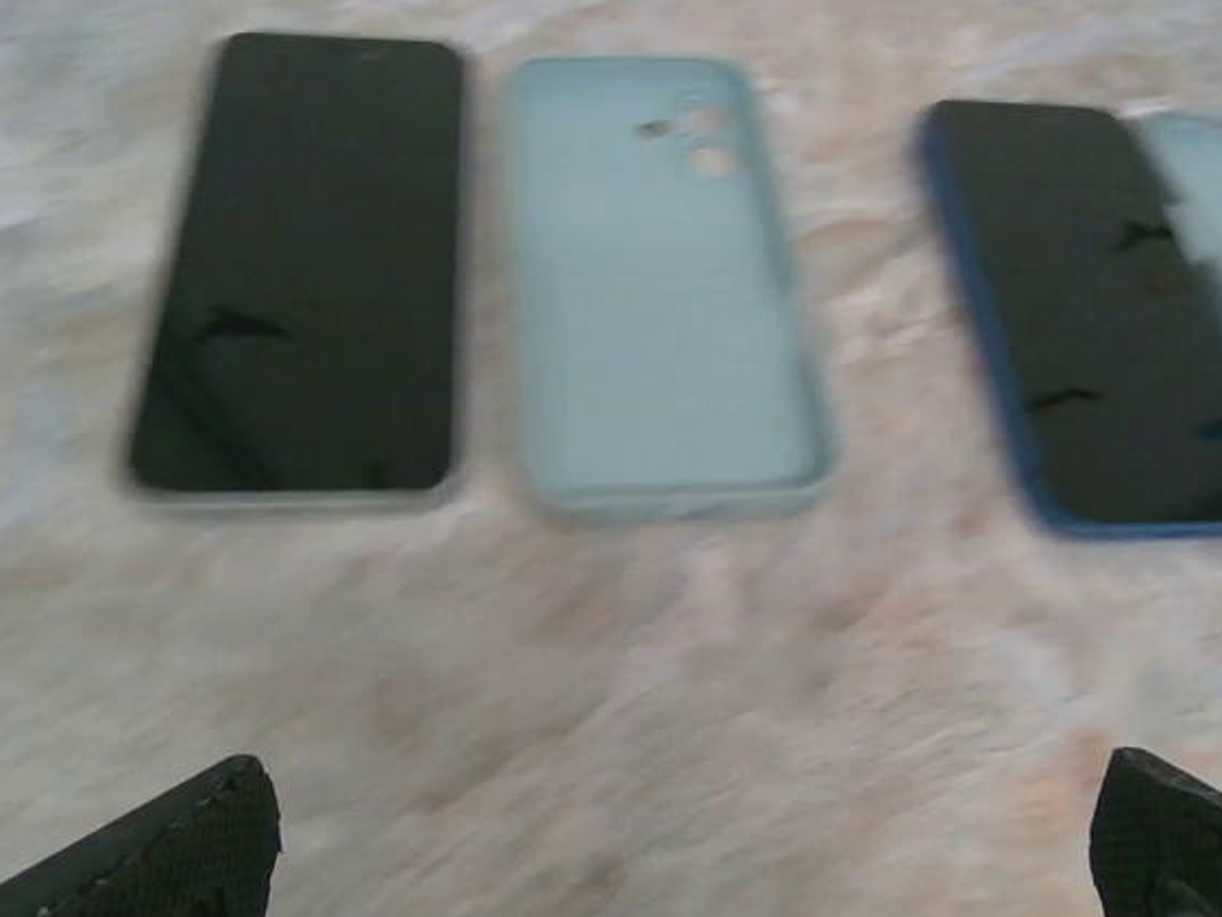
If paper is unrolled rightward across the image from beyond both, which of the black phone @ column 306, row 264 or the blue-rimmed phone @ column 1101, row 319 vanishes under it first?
The black phone.
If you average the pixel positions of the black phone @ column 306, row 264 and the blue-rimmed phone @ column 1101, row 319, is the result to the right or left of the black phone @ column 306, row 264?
Right.
